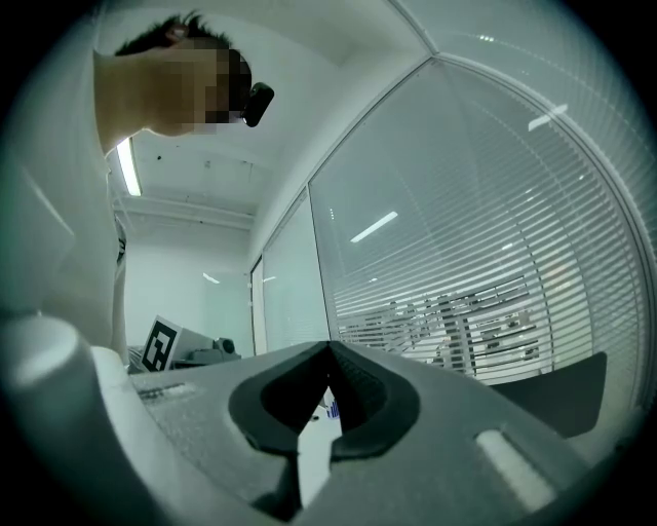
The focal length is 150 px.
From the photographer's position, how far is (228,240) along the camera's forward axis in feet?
8.360

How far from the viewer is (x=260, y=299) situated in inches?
76.03

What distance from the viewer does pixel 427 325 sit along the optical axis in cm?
43.5

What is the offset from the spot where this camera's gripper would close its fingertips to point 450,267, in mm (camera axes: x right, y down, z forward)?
(373, -36, 300)

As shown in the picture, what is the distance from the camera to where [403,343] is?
0.485m

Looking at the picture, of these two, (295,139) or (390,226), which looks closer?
(390,226)

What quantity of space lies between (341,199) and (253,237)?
6.997 ft

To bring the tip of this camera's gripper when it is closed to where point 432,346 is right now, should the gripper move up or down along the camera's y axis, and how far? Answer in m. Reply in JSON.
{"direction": "down", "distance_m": 0.217}

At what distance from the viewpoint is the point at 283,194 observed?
155.2cm

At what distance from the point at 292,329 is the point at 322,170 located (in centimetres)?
121.7

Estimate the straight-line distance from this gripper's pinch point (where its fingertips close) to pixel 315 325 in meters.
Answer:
0.860

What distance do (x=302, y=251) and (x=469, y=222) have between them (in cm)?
99.0

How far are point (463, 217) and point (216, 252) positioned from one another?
3.101m

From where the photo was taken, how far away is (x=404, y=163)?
0.545 metres

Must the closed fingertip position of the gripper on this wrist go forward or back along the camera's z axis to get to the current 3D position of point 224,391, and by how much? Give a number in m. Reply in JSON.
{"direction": "back", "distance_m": 0.065}

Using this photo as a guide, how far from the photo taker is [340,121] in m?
0.932

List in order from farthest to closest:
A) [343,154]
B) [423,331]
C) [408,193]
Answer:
1. [343,154]
2. [408,193]
3. [423,331]

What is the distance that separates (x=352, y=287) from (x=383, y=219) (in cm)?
33.3

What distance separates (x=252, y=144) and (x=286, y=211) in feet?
4.196

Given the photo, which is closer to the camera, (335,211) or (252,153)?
(335,211)

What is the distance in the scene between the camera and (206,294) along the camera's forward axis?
2.020 meters

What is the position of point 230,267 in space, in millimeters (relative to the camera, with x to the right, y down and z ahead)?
(-1722, 96, 2407)

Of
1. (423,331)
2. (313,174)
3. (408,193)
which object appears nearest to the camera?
(423,331)

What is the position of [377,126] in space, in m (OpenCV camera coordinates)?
(0.256, -0.739, 0.670)

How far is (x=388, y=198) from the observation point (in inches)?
23.80

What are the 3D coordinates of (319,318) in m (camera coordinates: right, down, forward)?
(-0.062, 0.332, 0.873)
